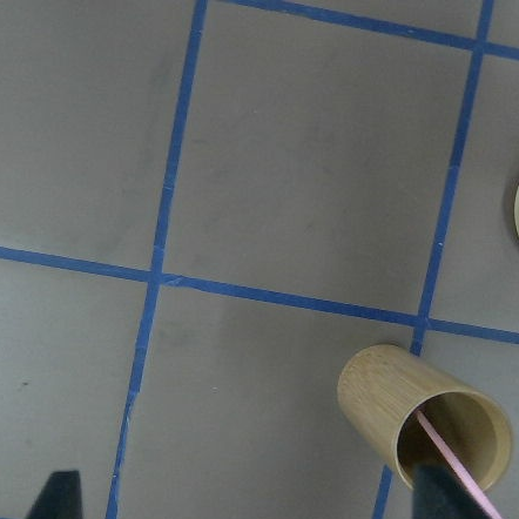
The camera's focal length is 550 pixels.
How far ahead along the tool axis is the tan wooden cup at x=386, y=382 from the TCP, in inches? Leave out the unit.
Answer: 9.5
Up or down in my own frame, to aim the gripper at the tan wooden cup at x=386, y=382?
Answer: down
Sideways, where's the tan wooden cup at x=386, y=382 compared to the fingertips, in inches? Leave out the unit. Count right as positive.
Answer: +4.8
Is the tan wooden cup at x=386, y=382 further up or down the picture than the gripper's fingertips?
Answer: up
